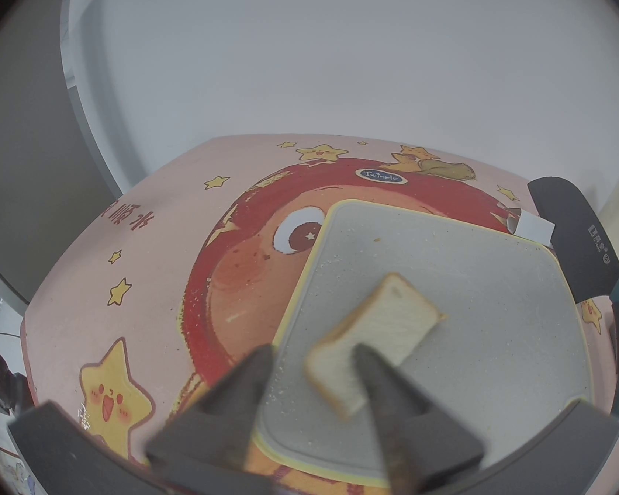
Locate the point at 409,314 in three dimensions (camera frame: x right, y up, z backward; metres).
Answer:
(0.054, -0.036, -0.092)

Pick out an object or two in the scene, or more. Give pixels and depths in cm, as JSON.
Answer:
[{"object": "bread", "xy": [376, 334], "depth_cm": 8.5}, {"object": "cutting board", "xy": [477, 294], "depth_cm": 10.4}]

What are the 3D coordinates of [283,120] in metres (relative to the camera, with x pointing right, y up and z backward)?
(-0.059, 0.282, -0.378)

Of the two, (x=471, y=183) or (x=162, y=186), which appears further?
(x=162, y=186)

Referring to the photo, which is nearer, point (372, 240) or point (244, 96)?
point (372, 240)

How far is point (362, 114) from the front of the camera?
1.052 feet

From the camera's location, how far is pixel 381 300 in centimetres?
9.5

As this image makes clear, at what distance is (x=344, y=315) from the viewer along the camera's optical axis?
10.6cm

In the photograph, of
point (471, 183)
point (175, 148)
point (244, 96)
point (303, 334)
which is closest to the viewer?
point (303, 334)

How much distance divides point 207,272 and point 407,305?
0.139m

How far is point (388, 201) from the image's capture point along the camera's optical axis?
187 mm

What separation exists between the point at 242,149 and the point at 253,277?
1.006 ft

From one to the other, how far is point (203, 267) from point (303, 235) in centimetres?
8.6

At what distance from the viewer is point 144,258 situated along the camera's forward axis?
0.153 metres

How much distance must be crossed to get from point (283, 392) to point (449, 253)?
0.492 ft

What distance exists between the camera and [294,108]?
352 mm

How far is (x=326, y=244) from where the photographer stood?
14.6 centimetres

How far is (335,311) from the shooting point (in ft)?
0.353
